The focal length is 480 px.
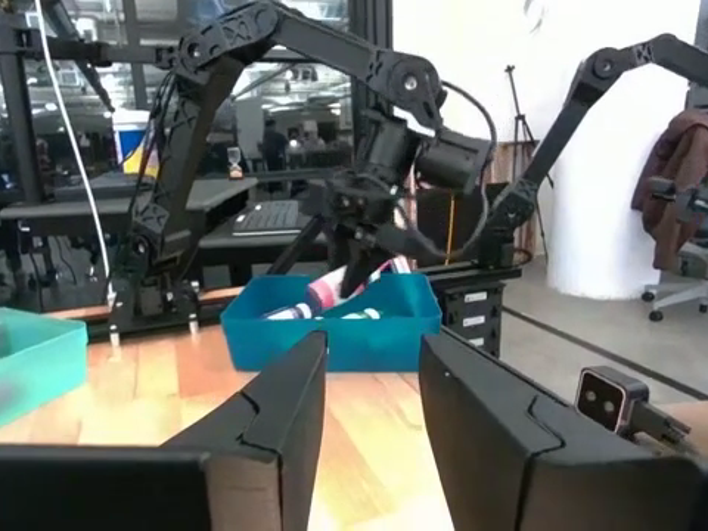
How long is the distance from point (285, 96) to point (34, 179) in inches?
100.28

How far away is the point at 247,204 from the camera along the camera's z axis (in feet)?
4.34

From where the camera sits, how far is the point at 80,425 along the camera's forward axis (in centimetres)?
45.3

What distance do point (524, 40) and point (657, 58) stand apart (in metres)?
2.94

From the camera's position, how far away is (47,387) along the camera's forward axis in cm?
49.4

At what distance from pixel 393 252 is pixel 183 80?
32.9cm

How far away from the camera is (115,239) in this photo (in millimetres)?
973

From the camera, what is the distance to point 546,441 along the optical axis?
0.06 m

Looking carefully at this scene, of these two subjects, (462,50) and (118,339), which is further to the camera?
(462,50)

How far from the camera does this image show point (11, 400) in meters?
0.46

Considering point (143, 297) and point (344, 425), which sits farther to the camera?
point (143, 297)

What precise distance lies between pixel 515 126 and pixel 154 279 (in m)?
3.59

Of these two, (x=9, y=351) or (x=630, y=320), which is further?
(x=630, y=320)

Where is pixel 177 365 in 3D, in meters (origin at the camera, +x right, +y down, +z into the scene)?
(-0.220, 0.124, 0.582)

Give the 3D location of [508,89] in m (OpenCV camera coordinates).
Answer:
(1.083, -1.245, 3.442)

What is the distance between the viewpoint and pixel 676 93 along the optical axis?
294.2cm

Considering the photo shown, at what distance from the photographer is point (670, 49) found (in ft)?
2.27

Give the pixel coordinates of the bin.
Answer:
(337, 338)
